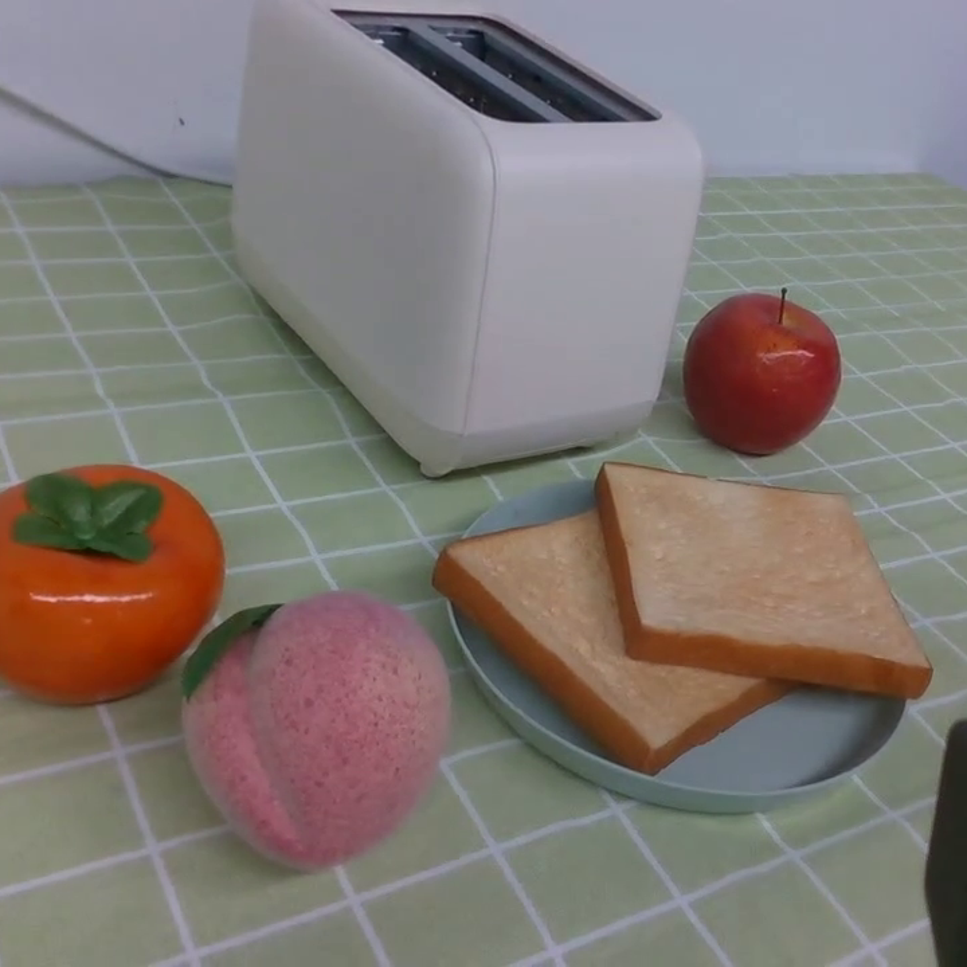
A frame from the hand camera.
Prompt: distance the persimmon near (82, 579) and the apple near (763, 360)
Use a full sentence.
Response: The straight-line distance between the persimmon near (82, 579) and the apple near (763, 360) is 0.343 metres.

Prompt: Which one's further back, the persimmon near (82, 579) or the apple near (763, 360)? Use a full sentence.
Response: From the camera's viewpoint, the farther of the persimmon near (82, 579) and the apple near (763, 360) is the apple.

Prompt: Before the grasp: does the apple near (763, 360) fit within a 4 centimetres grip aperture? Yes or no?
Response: No

